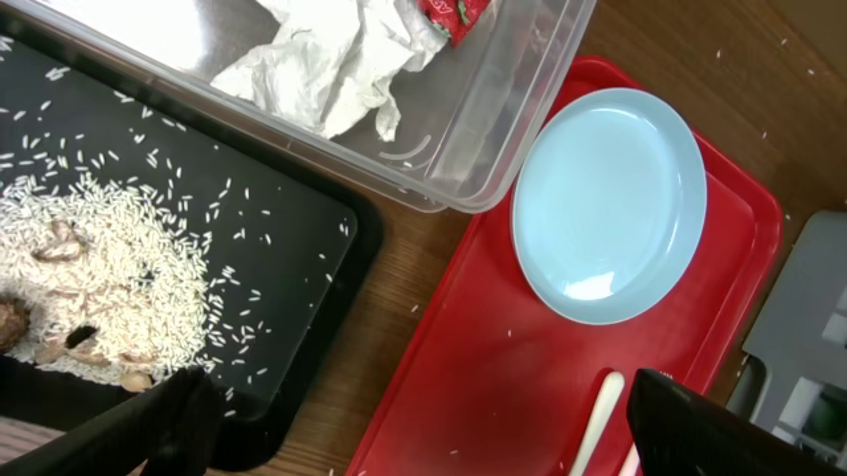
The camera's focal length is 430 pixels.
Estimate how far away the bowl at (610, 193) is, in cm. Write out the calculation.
Physical span ≈ 18.6 cm
Edge pixels: (609, 89), (609, 323)
Span in pixels = 323 - 89 = 234 px
Depth = focal length · physical span / span in pixels = 430 · 18.6 / 234 = 34.2 cm
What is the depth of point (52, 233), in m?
0.240
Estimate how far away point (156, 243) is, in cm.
25.8
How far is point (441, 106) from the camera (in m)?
0.296
